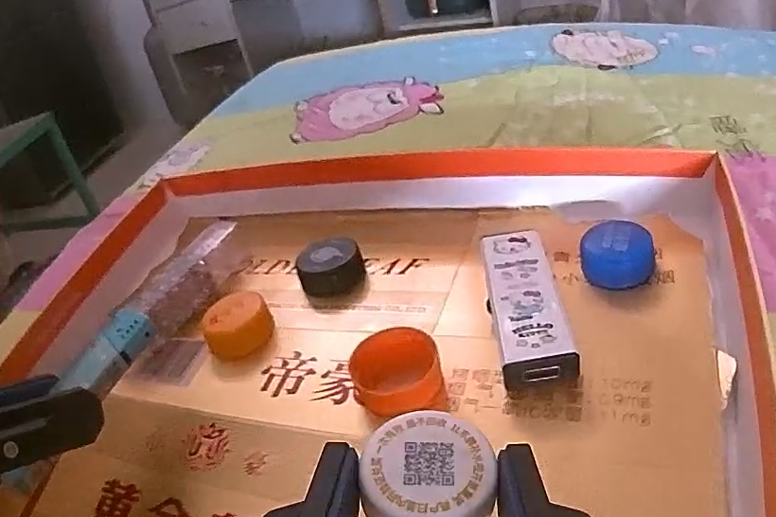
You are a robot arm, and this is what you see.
The straight-line distance between the open orange cap @ (396, 371) and the QR code @ (427, 472) is 7.9 centimeters.
From the image, the width of the white rectangular lighter is estimated at 2.4 centimeters.
Of the open orange cap and the QR code, the camera is closer to the QR code.
